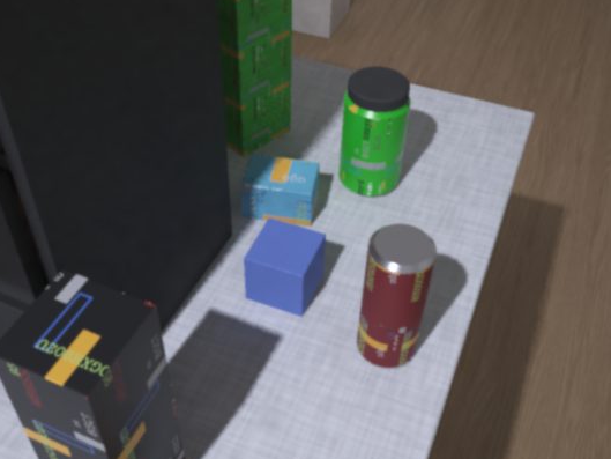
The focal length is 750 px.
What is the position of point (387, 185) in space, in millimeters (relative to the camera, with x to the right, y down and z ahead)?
(88, -47, 805)

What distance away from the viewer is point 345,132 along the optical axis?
772 mm

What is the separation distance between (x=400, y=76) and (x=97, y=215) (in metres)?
0.37

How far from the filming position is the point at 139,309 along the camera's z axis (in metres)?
0.45

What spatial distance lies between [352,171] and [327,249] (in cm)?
9.3

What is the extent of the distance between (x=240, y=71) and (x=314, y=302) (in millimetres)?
255

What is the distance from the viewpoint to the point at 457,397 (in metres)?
1.42

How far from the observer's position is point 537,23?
239.6cm

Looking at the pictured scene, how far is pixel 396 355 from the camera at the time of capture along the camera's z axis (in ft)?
2.11

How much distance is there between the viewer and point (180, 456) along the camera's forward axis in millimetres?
573

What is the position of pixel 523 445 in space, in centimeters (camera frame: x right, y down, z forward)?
(39.3, 38.9, 134.9)

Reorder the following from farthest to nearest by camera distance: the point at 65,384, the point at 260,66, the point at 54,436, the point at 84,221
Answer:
1. the point at 260,66
2. the point at 84,221
3. the point at 54,436
4. the point at 65,384

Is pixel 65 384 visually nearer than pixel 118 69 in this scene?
Yes

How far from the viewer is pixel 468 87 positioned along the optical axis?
213.9 cm

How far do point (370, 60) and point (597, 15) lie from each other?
2.646 ft

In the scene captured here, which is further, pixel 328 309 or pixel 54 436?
pixel 328 309

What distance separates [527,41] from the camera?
232.1 cm
